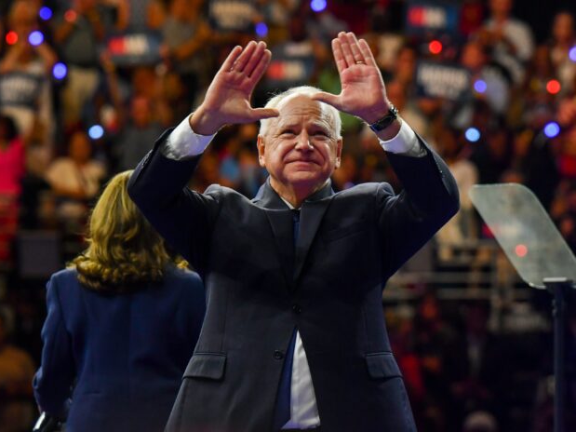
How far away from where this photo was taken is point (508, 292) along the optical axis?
64.1 feet

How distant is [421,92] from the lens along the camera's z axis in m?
21.5

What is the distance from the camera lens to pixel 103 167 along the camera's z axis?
2070 centimetres

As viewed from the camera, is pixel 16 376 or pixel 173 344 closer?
pixel 173 344

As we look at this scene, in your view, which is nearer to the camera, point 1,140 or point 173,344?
point 173,344

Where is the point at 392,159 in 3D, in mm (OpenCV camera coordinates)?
(271, -146, 6582)

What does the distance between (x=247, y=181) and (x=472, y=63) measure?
146 inches

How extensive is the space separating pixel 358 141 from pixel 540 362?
12.1ft

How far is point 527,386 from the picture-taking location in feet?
57.4

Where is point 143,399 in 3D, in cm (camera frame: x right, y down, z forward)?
(-49, 62, 852)

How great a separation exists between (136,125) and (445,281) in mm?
2962

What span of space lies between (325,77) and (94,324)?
1381 centimetres

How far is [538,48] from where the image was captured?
23733mm

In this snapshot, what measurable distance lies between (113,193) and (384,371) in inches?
96.4

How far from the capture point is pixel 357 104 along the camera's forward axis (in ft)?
21.3

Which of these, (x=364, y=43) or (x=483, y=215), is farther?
(x=483, y=215)

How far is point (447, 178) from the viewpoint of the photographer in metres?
6.62

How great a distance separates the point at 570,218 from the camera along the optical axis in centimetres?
1778

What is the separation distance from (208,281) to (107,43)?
1594cm

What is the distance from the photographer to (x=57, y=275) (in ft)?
29.0

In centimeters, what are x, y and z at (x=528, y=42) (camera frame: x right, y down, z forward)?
(236, -171, 2494)

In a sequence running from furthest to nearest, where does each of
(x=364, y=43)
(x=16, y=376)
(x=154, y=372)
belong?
(x=16, y=376)
(x=154, y=372)
(x=364, y=43)

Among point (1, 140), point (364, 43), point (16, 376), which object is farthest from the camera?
point (1, 140)
